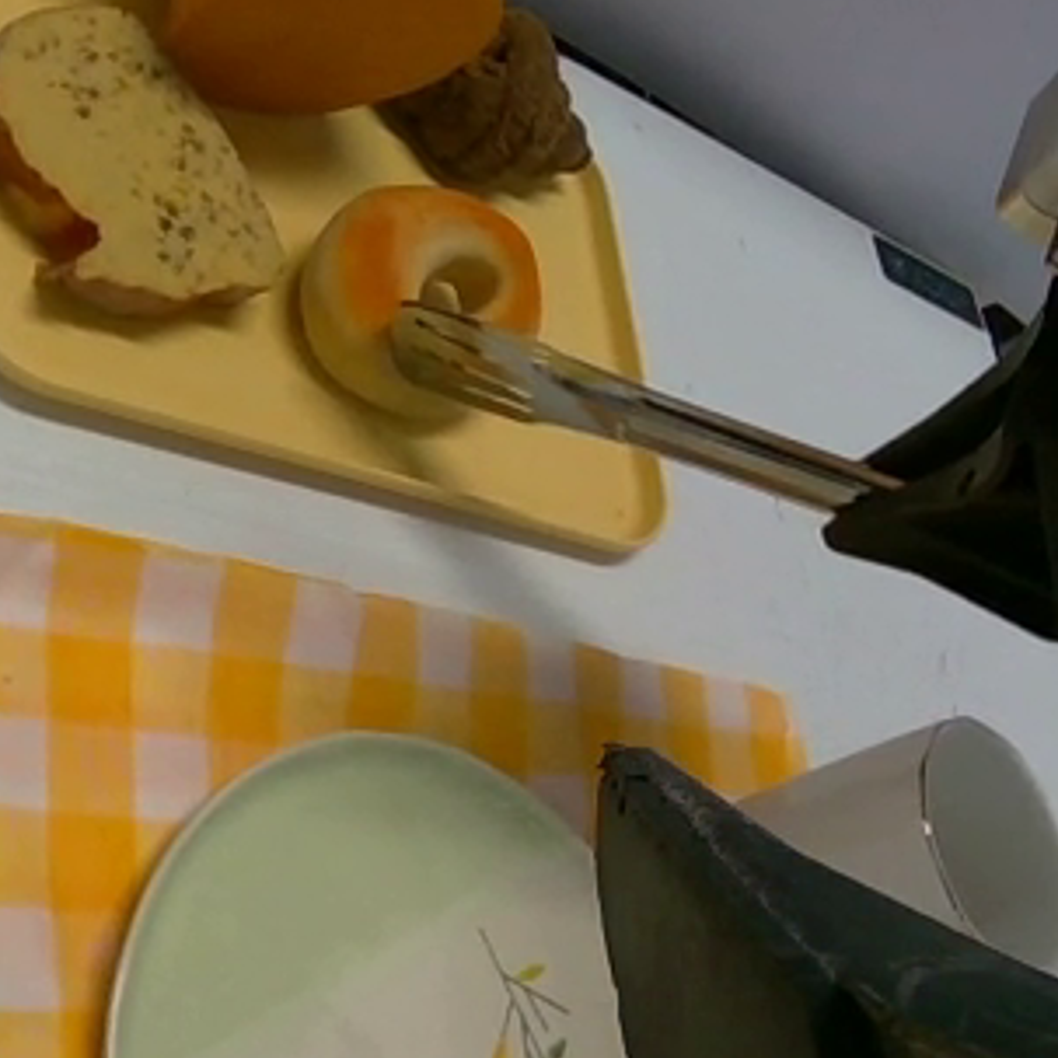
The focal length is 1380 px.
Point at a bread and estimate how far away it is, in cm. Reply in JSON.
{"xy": [116, 169], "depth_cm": 43.1}
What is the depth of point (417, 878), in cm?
42.4
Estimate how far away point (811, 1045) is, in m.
0.083
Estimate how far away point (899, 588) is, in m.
0.679
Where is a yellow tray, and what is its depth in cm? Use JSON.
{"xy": [232, 382], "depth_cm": 46.2}
